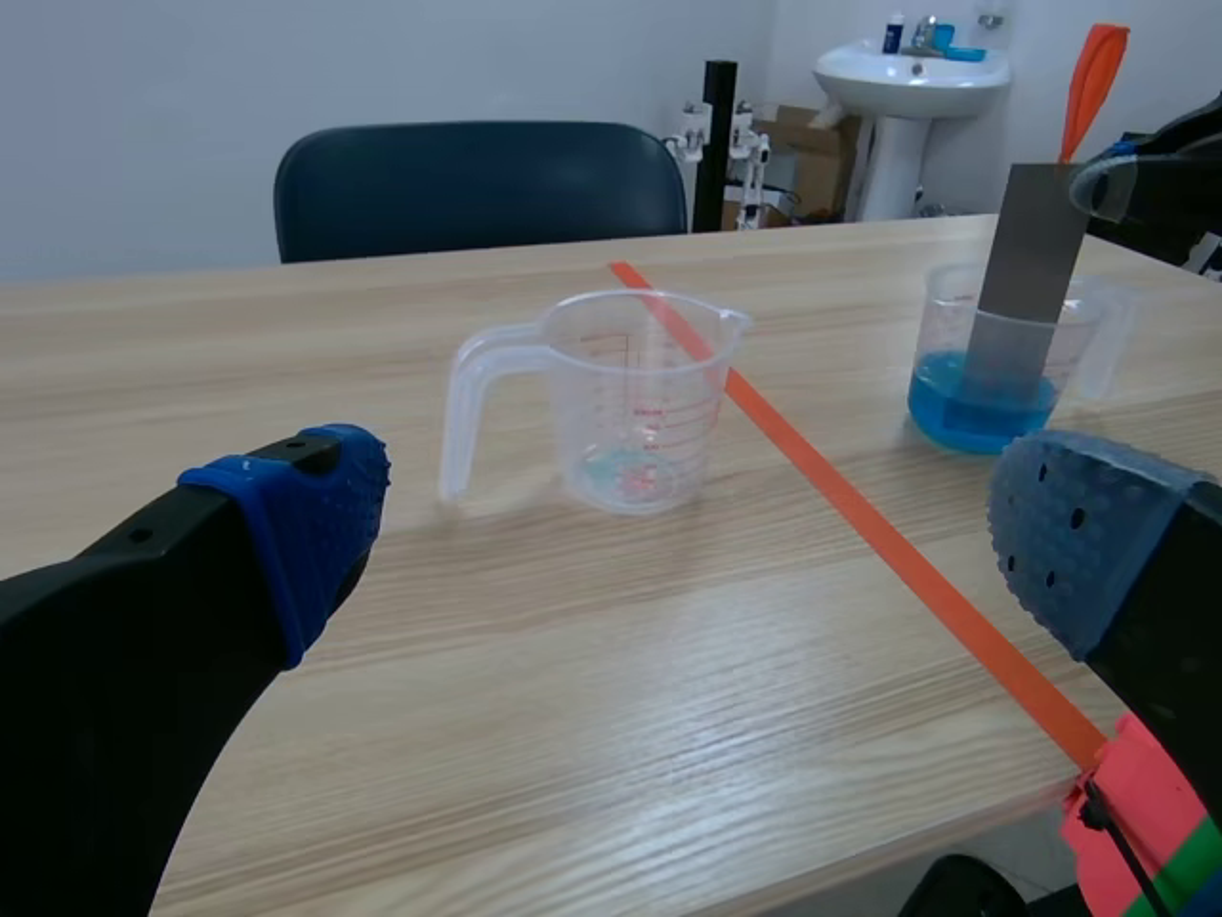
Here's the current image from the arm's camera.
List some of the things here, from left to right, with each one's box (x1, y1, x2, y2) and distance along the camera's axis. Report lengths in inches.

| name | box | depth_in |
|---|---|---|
| dark blue chair | [275, 122, 687, 264] | 29.6 |
| clear plastic measuring cup | [439, 290, 750, 514] | 12.0 |
| orange tape strip | [611, 262, 1107, 770] | 11.0 |
| cardboard box | [754, 105, 861, 218] | 103.1 |
| white pedestal sink | [813, 40, 1010, 222] | 91.5 |
| clear plastic measuring cup | [909, 266, 1130, 453] | 15.6 |

